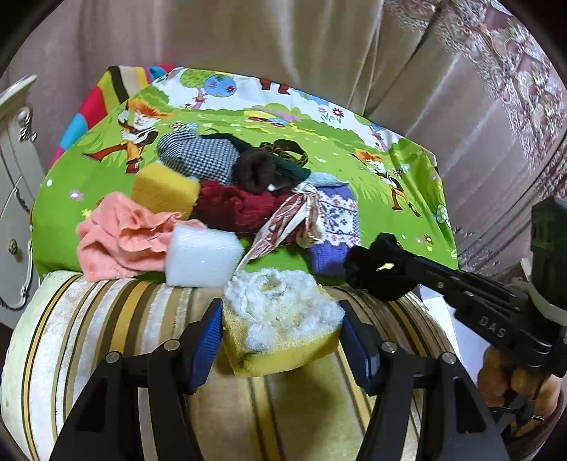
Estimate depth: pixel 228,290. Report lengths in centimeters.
about 11.5 centimeters
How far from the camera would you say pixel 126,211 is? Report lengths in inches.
about 6.3 inches
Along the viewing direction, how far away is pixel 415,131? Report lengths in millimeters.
about 626 millimeters
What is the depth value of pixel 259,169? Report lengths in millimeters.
about 200 millimeters
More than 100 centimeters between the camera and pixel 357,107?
no
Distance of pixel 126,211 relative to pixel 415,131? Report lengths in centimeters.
about 89.6 centimeters
